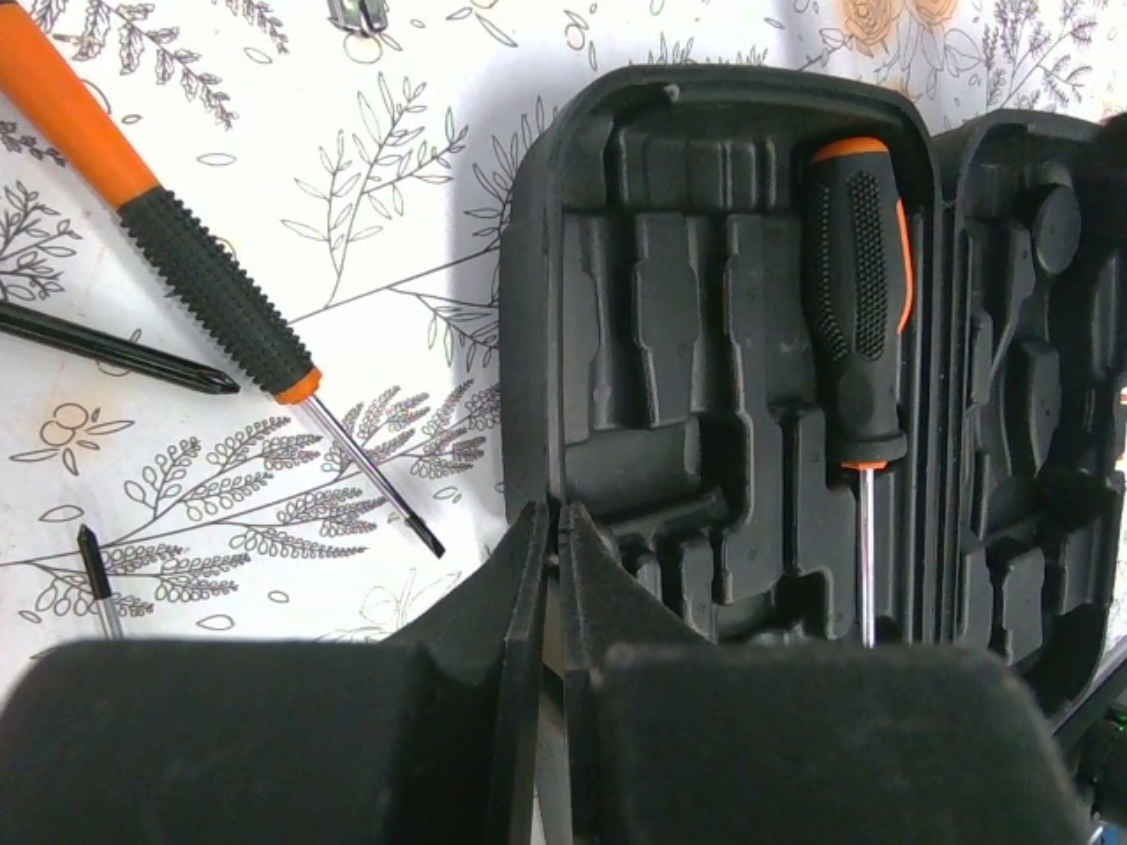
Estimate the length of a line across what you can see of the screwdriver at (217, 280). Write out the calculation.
Real size ≈ 1.2 cm
Opposite edges: (187, 306), (237, 264)
Size in the image = √((237 − 187)² + (306 − 264)²) = 65 px
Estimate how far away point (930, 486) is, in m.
0.229
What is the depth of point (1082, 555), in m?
0.304
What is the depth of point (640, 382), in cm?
17.1
